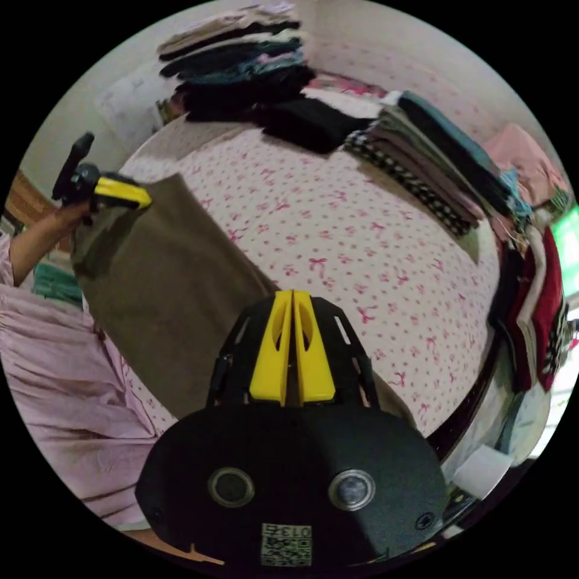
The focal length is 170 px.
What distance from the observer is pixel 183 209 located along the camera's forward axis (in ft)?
0.822

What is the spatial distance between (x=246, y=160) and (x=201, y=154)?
147 millimetres

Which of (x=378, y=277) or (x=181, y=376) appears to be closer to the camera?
(x=181, y=376)

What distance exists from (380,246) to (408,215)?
12.9cm

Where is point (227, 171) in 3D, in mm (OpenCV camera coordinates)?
(-141, -269, 300)

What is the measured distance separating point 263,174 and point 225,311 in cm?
28.6

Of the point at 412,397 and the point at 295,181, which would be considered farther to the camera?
the point at 295,181

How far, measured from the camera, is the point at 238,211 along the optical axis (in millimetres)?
277

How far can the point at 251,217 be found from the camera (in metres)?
0.274

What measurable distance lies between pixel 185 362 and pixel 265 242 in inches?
8.82

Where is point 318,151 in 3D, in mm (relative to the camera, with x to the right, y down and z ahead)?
(66, -337, 314)

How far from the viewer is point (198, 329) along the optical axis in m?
0.215

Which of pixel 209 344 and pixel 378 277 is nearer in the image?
pixel 209 344

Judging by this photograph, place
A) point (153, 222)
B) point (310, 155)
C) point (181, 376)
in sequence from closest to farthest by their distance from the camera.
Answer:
point (181, 376)
point (153, 222)
point (310, 155)

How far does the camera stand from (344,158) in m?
0.317

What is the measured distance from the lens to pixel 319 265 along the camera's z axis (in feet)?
0.851

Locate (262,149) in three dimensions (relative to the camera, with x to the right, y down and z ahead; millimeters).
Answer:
(-70, -347, 317)

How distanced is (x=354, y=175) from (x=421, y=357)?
39.1cm

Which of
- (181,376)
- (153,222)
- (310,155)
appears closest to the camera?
(181,376)

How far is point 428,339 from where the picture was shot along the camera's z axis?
0.780ft

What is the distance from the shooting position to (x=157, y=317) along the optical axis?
0.710ft

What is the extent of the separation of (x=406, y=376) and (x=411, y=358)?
32mm

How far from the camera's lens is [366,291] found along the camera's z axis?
0.830 ft
